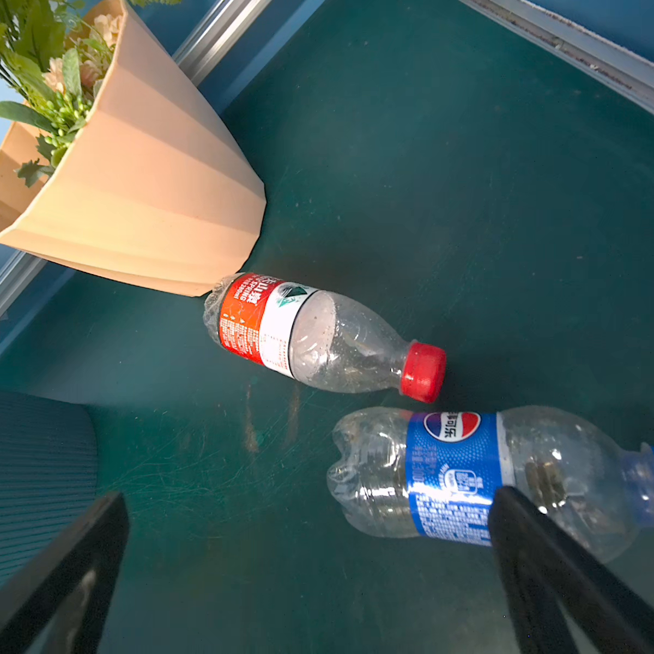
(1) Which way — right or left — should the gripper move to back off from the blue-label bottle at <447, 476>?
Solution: left
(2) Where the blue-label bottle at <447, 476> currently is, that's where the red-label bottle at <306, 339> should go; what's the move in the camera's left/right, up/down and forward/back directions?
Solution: right 6.1 centimeters / down 5.1 centimeters / back 6.9 centimeters
